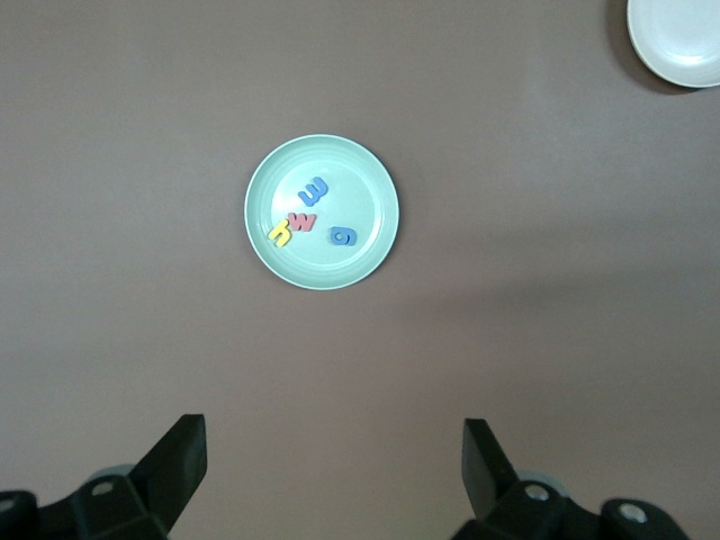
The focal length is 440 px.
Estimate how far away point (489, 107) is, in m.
0.568
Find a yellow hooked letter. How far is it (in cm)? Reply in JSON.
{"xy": [279, 233], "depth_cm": 58.1}
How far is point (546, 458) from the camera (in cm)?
64.3
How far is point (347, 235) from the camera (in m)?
0.581
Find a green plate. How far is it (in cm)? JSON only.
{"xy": [366, 259], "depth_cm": 58.2}
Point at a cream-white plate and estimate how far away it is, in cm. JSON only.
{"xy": [681, 38], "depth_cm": 55.3}
